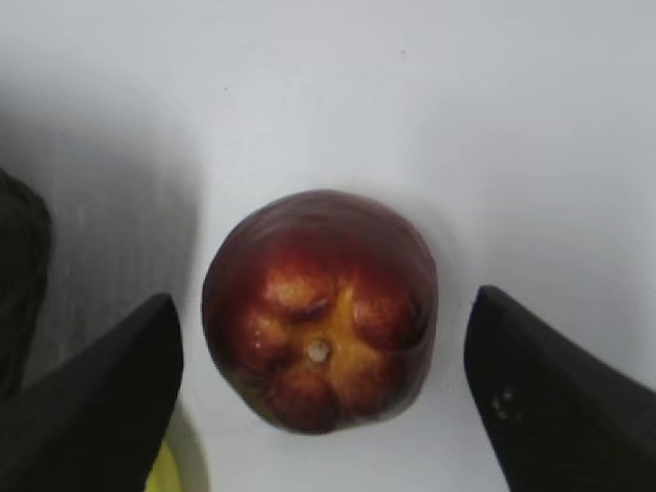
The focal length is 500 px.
* **end effector tip to the apple at pixel (320, 309) distance:** 1.7 centimeters
